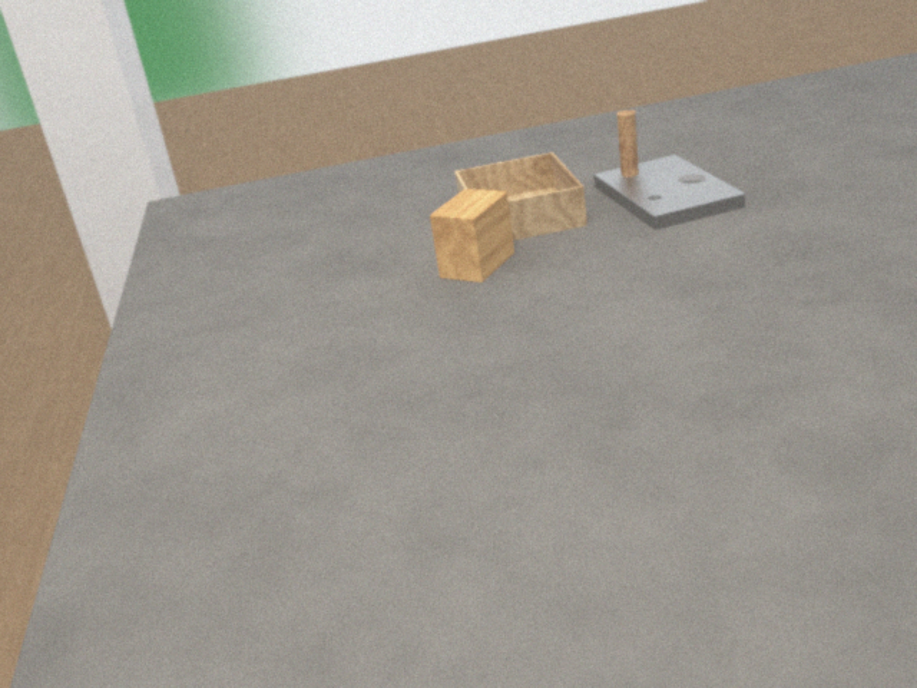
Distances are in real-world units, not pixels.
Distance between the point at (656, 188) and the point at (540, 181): 10cm
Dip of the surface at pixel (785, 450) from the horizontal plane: 0 deg
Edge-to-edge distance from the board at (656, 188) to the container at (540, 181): 3cm
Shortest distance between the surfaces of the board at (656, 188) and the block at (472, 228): 10cm
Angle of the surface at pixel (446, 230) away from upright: 0 deg
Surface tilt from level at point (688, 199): 2 deg
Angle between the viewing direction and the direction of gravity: 62 deg
